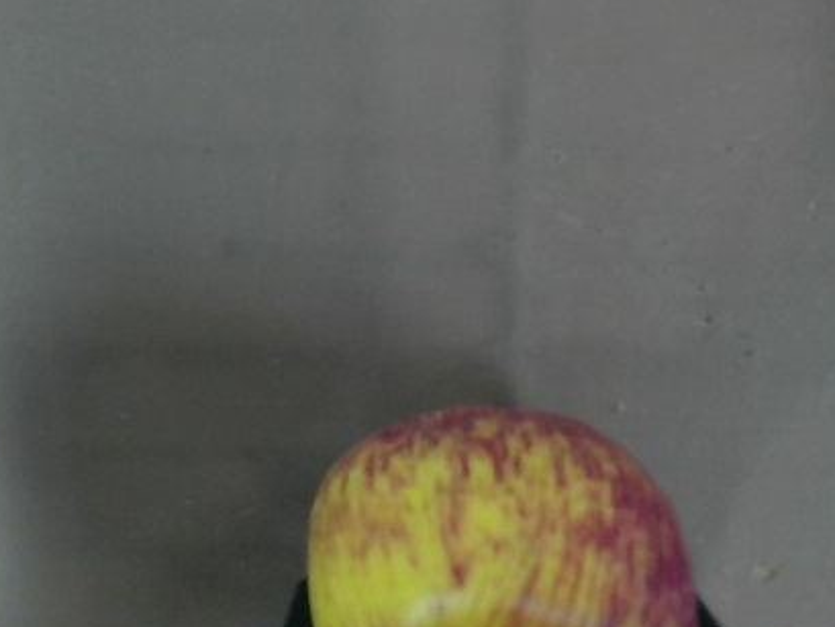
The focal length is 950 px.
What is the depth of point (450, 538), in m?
0.120
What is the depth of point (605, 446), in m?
0.139
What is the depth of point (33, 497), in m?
0.189
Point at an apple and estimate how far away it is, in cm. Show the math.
Location: (505, 601)
Opposite edges: (313, 611), (695, 611)
Span in the image = 695 - 313 = 382 px
Physical span: about 5.0 cm
Depth = focal length * physical span / span in the image = 950 * 5.0 / 382 = 12.4 cm
